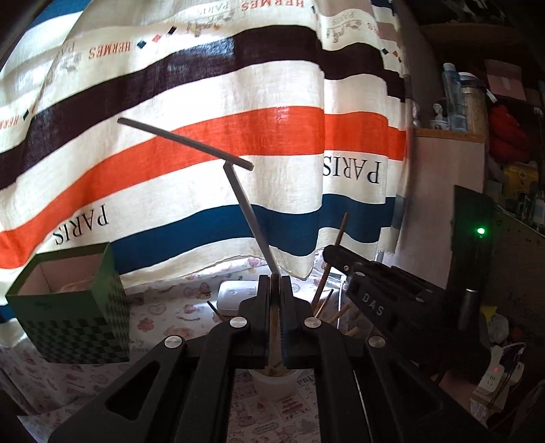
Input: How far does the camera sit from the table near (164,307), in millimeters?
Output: It's roughly 320 mm from the lens.
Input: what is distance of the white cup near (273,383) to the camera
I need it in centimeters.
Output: About 25.2 cm.
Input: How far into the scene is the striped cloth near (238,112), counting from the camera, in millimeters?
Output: Looks like 257 mm.
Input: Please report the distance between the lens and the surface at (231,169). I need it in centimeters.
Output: Looks like 27.0 cm.
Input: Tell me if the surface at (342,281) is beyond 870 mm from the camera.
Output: No
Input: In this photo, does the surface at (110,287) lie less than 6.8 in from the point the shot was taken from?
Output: No
